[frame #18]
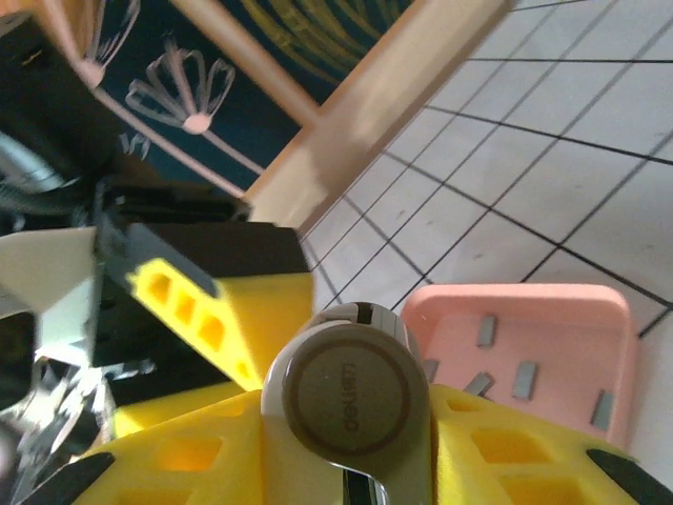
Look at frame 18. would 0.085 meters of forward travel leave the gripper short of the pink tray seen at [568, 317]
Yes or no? Yes.
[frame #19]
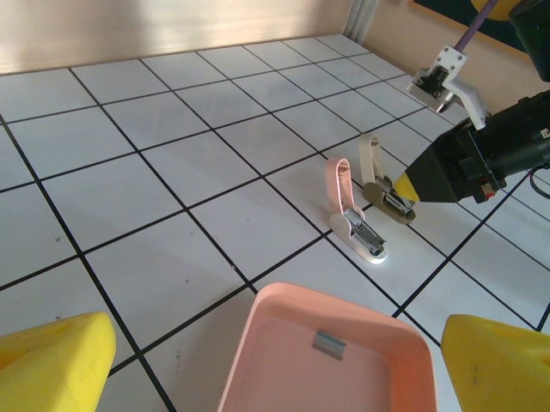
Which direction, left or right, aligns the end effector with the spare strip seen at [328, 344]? Right.
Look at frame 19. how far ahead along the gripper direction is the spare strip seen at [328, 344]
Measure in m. 0.123 meters.
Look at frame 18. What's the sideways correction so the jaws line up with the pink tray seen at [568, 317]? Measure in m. 0.169 meters to the right.
